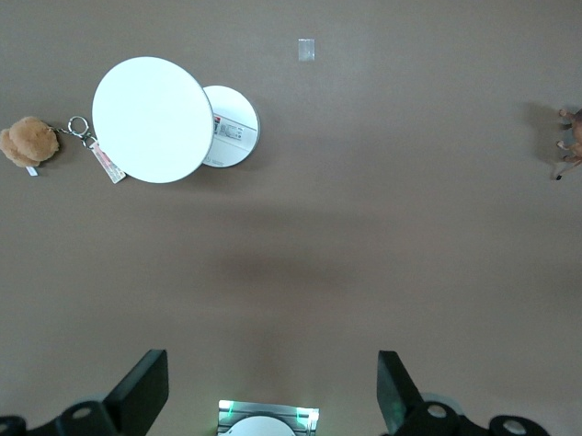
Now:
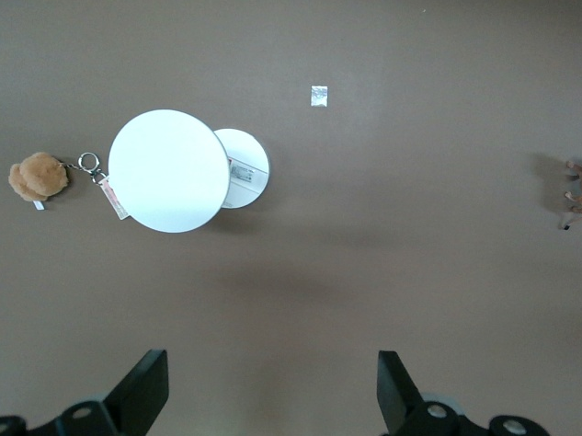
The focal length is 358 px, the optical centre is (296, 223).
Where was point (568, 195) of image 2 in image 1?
[561, 144]
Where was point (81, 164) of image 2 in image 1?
[70, 128]
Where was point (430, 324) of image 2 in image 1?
[423, 278]
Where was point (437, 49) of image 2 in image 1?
out of view
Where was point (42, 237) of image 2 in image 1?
[38, 203]
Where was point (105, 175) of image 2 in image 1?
[95, 138]
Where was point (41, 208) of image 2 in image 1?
[35, 174]
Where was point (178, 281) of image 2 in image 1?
[174, 243]
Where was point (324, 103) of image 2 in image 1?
[311, 57]
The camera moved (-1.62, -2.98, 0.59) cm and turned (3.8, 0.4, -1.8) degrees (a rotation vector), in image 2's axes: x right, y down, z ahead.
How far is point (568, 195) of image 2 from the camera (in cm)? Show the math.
Match in image 1: (561, 144)
Lens distortion: small
Corrected for the turn = (561, 144) rotated by (-3.8, -0.4, 1.8) degrees = (556, 177)
Shift in y = 177 - 195 = -18 px
Pixels from centre = 177 - 223 = -46 px
Depth = (focal length * move down - pixels from centre * move ahead) / shift = (358 * (-2.98) - (-46) * 0.59) / (-18) = (-1066.84 - (-27.14)) / (-18) = -1039.7 / (-18) = 57.8 cm
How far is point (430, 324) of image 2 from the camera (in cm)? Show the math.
Match in image 1: (423, 278)
Lens distortion: small
Corrected for the turn = (423, 278) rotated by (-3.8, -0.4, 1.8) degrees = (420, 306)
Shift in y = 306 - 324 = -18 px
Pixels from centre = 306 - 223 = 83 px
Depth = (focal length * move down - pixels from centre * move ahead) / shift = (358 * (-2.98) - 83 * 0.59) / (-18) = (-1066.84 - 48.97) / (-18) = -1115.81 / (-18) = 62.0 cm
